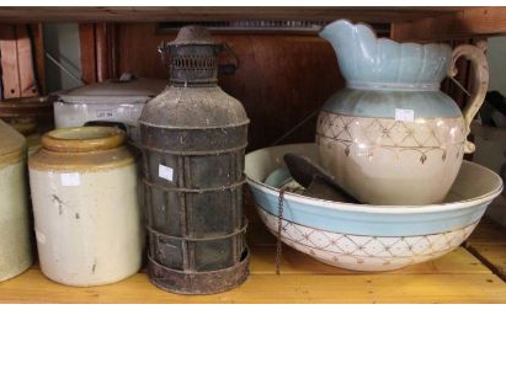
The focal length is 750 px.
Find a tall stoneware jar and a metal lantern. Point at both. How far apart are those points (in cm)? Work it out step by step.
Tall stoneware jar: pixel (86, 206), depth ~ 113.1 cm
Metal lantern: pixel (195, 174), depth ~ 110.8 cm
Gap in the image plane ~ 17.2 cm
Depth gap = 113.1 - 110.8 = 2.3 cm
Distance = sqrt(gap in the image plane**2 + depth gap**2) = sqrt(17.2**2 + 2.3**2) = 17.4 cm
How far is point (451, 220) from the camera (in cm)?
110.0
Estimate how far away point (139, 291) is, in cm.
115.9
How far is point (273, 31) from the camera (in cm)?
162.4
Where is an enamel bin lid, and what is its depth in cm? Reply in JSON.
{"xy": [115, 91], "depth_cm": 133.3}
